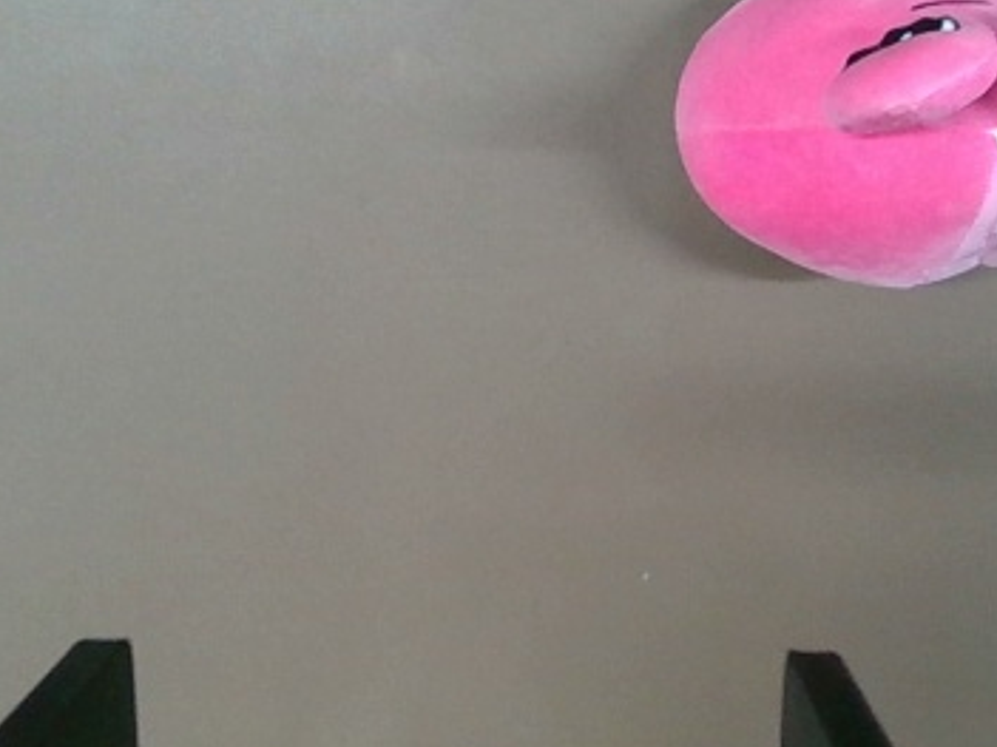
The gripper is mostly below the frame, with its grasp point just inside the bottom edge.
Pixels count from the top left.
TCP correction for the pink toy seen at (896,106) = right by 138mm / up by 111mm
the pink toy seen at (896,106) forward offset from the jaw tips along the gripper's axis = 229mm
